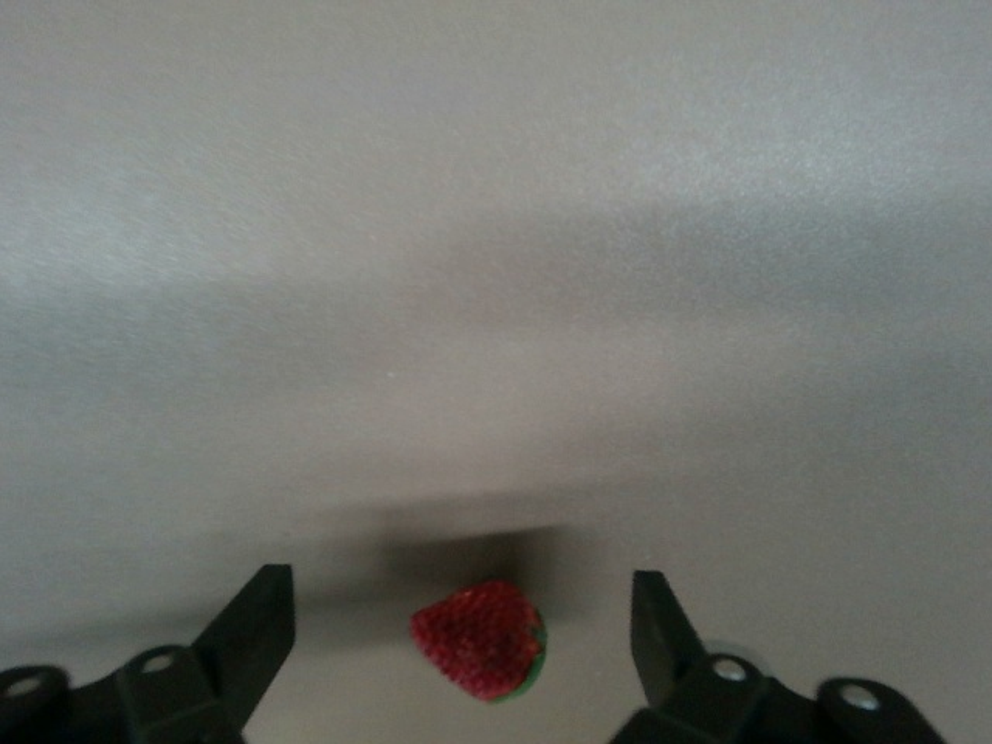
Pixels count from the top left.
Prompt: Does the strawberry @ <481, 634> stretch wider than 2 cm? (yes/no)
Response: yes

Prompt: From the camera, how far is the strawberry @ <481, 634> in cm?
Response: 16

